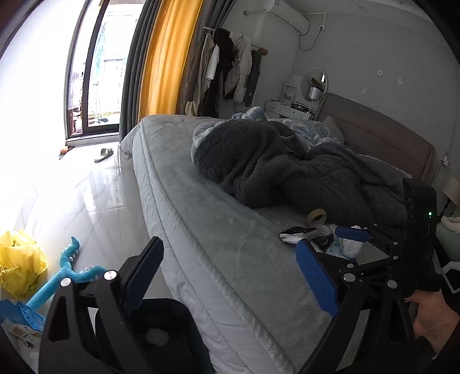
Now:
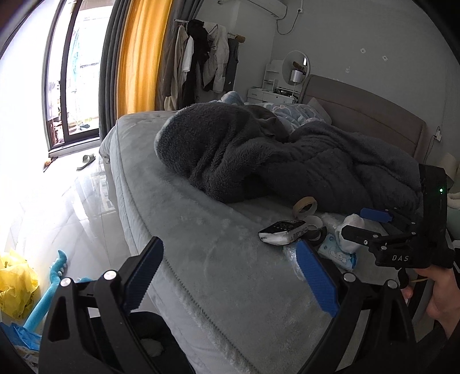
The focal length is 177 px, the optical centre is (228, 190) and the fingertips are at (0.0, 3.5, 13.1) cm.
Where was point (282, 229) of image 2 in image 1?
[298, 232]
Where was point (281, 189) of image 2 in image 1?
[298, 200]
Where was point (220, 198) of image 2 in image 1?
[248, 203]
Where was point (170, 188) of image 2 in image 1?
[204, 190]
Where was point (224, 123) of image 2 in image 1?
[257, 140]
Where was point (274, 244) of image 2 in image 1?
[292, 243]
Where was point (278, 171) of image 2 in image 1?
[297, 185]
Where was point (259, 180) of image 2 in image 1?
[280, 191]
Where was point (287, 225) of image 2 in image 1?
[302, 229]
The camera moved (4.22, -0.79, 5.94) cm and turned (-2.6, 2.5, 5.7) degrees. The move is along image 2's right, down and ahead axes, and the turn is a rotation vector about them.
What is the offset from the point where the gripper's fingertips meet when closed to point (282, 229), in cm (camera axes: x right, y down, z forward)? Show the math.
Same point in image 1: (298, 232)
Lens distortion: too large to triangulate
Depth by eye ≈ 24.7 cm
Right of the camera ≈ 7.8 cm
Down from the camera ≈ 5.6 cm
Offset = (right, down, depth) − fingertips = (7.8, 5.6, 24.7) − (0.0, 3.5, 13.1) = (7.8, 2.1, 11.6) cm
Is that point where the fingertips would close? no
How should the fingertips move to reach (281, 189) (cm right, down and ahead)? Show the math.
Same point in image 1: (298, 200)
Lens distortion: small
With the camera's turn undone = (298, 200) rotated by (2.6, -2.5, -5.7) degrees = (289, 185)
Parallax in x = 289 − 281 = 8 px, too small to triangulate
Depth by eye ≈ 32.9 cm
Right of the camera ≈ 10.1 cm
Down from the camera ≈ -0.3 cm
Offset = (right, down, depth) − fingertips = (10.1, -0.3, 32.9) − (0.0, 3.5, 13.1) = (10.1, -3.8, 19.8) cm
Is that point where the fingertips would close? no
